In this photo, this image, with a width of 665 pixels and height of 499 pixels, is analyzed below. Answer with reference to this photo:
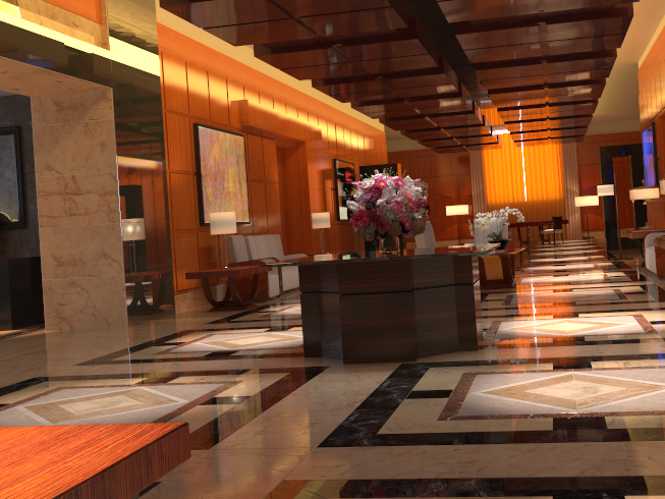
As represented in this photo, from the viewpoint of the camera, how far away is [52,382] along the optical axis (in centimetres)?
660

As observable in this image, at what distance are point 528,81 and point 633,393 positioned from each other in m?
11.6

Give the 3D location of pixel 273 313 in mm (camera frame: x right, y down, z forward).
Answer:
(-705, 761, 10912)

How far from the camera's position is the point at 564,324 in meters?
7.75

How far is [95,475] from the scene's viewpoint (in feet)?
5.62

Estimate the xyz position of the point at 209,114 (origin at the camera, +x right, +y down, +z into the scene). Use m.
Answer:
(-1.82, -2.00, 13.41)

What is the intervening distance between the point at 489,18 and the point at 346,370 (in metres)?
6.16

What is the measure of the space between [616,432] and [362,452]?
1103 millimetres

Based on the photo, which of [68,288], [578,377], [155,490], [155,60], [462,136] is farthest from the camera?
[462,136]

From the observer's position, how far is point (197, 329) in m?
9.63

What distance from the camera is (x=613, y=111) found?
95.3 feet

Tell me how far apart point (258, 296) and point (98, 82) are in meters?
3.94

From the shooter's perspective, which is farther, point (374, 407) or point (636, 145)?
point (636, 145)

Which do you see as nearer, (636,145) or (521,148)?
(636,145)

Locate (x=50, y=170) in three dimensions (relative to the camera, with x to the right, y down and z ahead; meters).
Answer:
(-3.27, -0.92, 10.61)

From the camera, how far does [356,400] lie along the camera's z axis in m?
5.03

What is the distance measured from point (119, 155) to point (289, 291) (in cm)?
480

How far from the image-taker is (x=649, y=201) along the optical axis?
744 inches

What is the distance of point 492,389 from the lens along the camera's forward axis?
506cm

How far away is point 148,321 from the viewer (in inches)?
431

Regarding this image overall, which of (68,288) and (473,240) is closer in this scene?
(68,288)

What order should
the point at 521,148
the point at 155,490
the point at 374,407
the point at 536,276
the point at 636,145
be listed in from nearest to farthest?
1. the point at 155,490
2. the point at 374,407
3. the point at 536,276
4. the point at 636,145
5. the point at 521,148

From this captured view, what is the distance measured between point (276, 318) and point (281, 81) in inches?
320
